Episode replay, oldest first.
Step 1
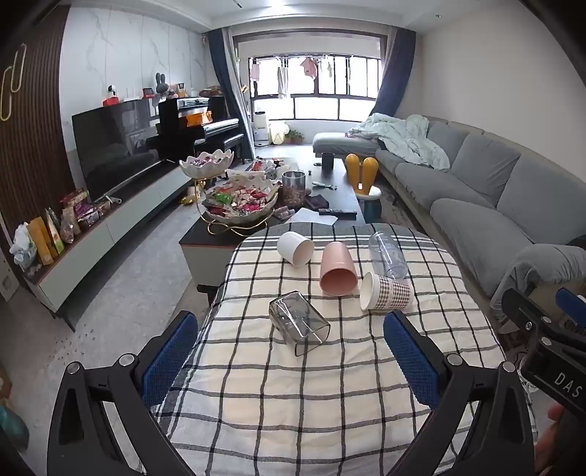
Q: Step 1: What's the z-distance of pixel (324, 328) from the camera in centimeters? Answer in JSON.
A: {"value_cm": 37.5}
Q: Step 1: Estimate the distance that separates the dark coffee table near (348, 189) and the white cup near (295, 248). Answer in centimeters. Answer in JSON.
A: {"value_cm": 79.8}
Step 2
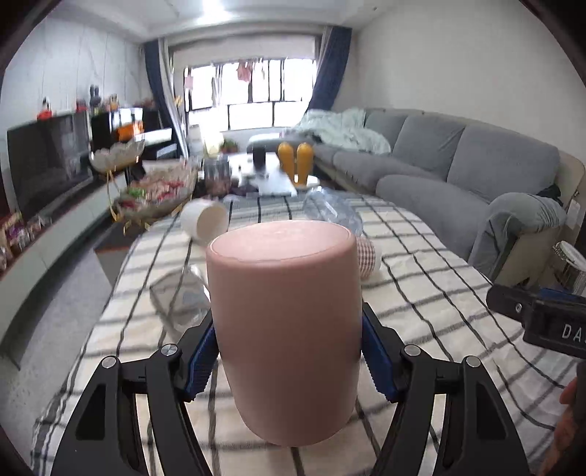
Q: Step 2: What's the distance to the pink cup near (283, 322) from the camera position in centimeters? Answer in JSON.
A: {"value_cm": 7.0}
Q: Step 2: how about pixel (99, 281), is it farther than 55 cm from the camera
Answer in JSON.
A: {"value": true}
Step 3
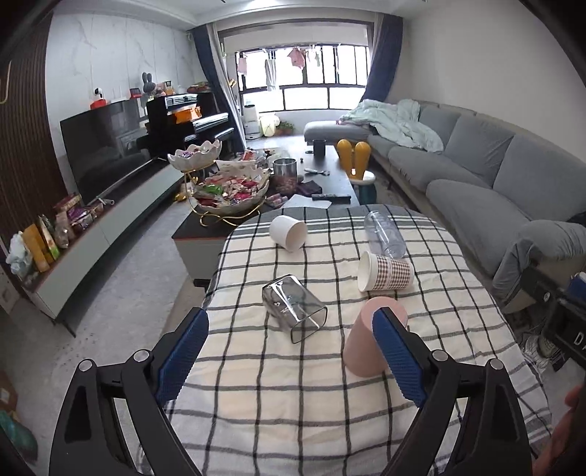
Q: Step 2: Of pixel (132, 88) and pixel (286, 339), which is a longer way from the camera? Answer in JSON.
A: {"value": "pixel (132, 88)"}
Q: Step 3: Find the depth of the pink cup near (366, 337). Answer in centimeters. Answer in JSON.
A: {"value_cm": 23.0}
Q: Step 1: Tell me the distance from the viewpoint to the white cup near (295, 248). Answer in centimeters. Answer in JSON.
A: {"value_cm": 47.4}
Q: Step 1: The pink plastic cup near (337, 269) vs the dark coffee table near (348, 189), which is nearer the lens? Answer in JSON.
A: {"value": "pink plastic cup"}
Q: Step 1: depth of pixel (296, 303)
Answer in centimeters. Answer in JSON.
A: {"value_cm": 36.2}
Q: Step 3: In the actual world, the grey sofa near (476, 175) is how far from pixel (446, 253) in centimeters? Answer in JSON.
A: {"value_cm": 135.4}
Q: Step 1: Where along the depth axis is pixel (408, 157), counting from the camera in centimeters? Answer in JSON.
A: {"value_cm": 170.4}
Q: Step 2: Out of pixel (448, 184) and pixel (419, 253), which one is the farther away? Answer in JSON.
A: {"value": "pixel (448, 184)"}
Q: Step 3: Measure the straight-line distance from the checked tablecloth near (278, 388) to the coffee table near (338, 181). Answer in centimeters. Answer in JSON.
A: {"value_cm": 95.6}
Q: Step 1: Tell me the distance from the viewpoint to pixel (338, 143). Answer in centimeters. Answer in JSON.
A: {"value_cm": 235.0}
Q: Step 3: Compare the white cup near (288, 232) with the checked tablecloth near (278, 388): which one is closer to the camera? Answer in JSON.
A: {"value": "checked tablecloth"}
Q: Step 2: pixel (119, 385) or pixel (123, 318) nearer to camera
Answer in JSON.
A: {"value": "pixel (119, 385)"}
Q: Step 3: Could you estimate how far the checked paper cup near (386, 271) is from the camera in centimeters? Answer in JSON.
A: {"value_cm": 35.4}
